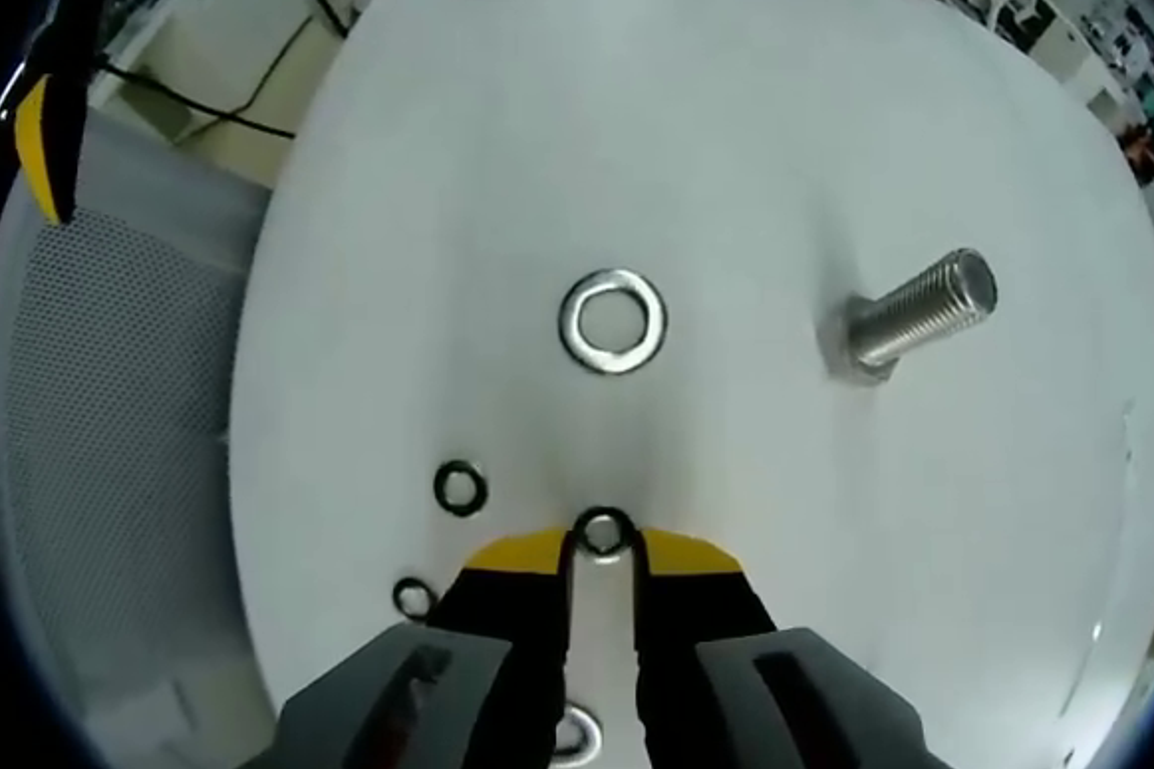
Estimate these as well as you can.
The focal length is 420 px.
1. Turn the photo upside down with a half-turn. Is the small steel bolt at x=950, y=299 then to the left or right of the small washer at x=608, y=281? Format: JSON
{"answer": "left"}
2. If someone meant to list the small washer at x=608, y=281 and the small steel bolt at x=950, y=299 from right to left but mistakenly went left to right, which would they name first, the small washer at x=608, y=281 or the small steel bolt at x=950, y=299? Format: JSON
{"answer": "the small washer"}
